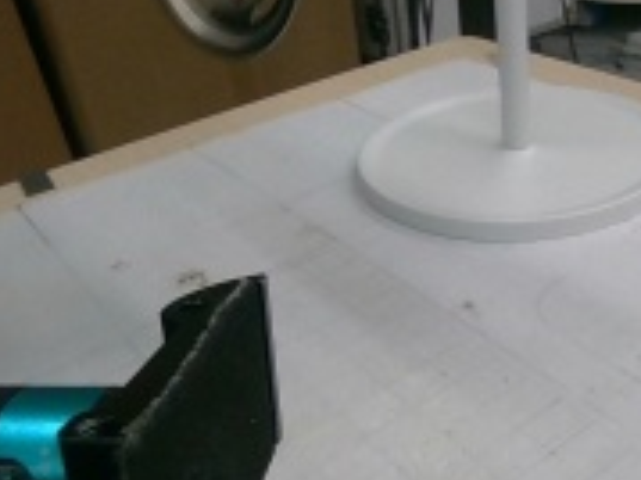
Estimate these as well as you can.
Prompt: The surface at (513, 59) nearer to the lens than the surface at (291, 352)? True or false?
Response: False

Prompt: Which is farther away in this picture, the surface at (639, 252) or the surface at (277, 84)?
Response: My answer is the surface at (277, 84).

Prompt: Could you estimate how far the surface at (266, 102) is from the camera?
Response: I'd estimate 73.3cm.

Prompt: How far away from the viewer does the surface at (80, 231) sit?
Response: Roughly 52.3cm from the viewpoint.

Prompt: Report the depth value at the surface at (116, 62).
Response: 189.7cm, roughly.

